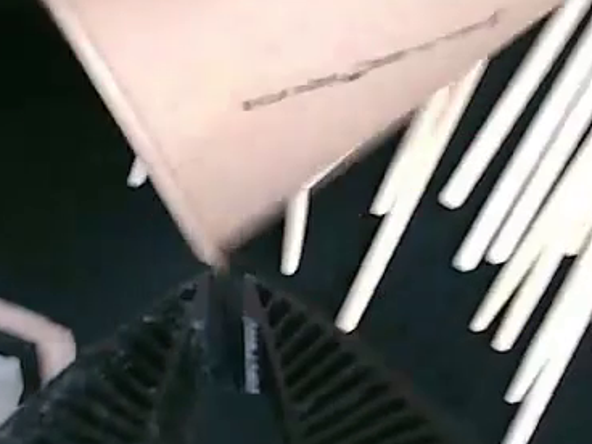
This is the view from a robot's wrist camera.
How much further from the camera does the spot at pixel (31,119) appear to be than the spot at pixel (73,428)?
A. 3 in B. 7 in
A
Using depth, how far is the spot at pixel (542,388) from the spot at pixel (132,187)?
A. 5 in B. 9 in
A
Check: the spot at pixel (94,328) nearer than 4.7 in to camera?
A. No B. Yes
A
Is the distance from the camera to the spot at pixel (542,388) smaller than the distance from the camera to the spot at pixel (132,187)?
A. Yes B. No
B
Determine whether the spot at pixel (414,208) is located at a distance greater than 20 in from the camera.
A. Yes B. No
B
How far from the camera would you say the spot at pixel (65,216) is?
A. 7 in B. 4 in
A
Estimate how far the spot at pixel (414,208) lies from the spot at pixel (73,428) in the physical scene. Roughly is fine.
5 in
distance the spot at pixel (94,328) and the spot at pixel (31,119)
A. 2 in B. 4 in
A
